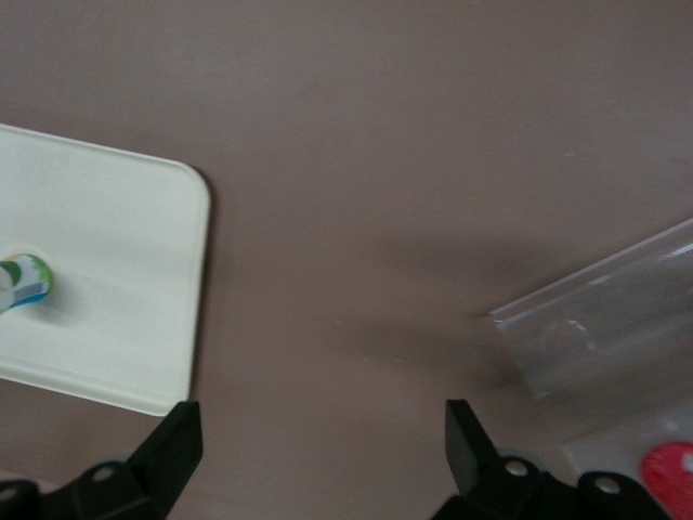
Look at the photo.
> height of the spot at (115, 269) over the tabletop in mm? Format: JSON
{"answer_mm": 0}
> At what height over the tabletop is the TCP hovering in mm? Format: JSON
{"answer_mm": 240}
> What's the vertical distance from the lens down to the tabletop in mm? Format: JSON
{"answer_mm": 377}
